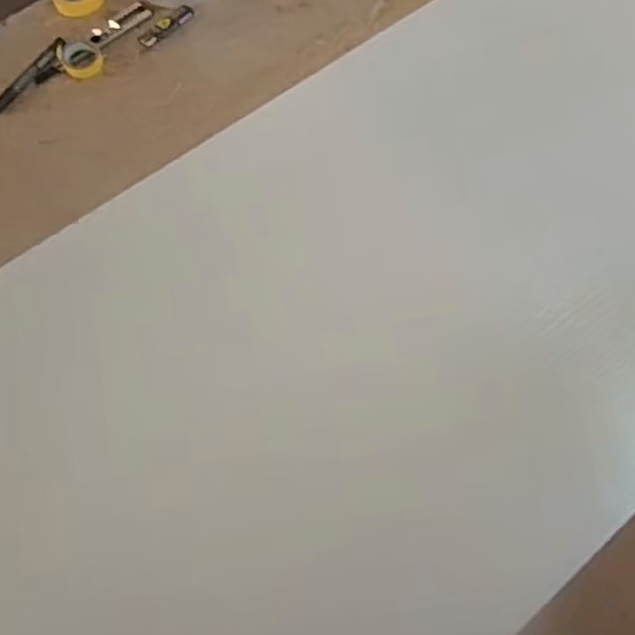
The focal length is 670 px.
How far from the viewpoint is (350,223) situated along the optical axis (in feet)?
2.243

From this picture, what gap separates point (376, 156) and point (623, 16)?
34.1 centimetres

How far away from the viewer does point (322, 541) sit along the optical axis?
2.096 ft

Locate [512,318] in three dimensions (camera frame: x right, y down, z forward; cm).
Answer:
(19.9, 0.0, 68.5)

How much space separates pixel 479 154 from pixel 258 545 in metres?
0.427

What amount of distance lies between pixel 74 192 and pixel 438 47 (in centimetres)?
44.7

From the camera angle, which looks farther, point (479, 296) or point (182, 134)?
point (182, 134)

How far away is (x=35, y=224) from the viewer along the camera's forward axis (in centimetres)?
77.6

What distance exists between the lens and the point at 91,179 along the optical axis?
0.791 metres

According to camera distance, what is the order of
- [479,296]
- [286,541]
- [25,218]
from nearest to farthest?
1. [286,541]
2. [479,296]
3. [25,218]

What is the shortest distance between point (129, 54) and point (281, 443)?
0.537m

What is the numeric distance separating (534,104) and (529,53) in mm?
59

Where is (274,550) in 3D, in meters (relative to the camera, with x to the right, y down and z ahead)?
(-0.036, 0.200, 0.616)

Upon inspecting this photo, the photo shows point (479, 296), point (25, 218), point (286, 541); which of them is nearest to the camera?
point (286, 541)

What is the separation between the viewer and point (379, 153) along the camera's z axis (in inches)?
26.68

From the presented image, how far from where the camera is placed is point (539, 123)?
680 millimetres

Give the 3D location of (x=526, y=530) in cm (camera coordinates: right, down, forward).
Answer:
(20.2, 20.2, 66.8)

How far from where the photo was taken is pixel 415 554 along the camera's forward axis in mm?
661

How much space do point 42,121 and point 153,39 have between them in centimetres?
17.8

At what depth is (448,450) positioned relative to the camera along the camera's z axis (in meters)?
0.680

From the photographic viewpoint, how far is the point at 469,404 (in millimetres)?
686

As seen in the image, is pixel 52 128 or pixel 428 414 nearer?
pixel 428 414
